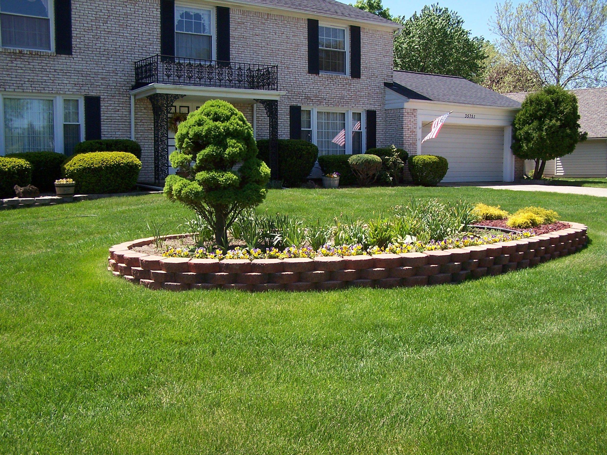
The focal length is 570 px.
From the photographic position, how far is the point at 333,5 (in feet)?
69.0

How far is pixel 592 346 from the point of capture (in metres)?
4.42

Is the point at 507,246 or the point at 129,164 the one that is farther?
the point at 129,164

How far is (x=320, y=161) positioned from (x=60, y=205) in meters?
8.69

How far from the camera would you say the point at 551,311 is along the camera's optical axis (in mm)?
5285

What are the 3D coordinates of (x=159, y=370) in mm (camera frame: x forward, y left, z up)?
(3854, 967, -956)

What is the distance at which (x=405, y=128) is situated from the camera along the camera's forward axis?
20578mm

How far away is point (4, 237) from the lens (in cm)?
836

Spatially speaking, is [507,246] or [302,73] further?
[302,73]

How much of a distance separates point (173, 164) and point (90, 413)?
350 centimetres

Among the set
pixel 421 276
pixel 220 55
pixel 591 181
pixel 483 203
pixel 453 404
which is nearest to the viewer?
pixel 453 404

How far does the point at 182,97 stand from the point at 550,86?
14.8 m

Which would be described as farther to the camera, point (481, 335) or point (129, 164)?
point (129, 164)

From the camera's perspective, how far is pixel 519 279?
6270 millimetres

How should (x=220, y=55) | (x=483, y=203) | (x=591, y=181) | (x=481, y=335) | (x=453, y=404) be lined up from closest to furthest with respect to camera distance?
(x=453, y=404), (x=481, y=335), (x=483, y=203), (x=220, y=55), (x=591, y=181)

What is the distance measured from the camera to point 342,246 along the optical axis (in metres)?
6.17

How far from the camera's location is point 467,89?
82.1ft

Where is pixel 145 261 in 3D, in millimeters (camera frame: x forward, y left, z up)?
(5777, 1585, -338)

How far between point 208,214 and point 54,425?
4.07 meters

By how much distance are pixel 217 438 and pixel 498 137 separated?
23386 millimetres

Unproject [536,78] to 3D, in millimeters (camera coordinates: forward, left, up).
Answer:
(42688, -17284, 11083)

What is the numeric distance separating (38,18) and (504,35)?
117ft

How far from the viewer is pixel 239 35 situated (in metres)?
18.2
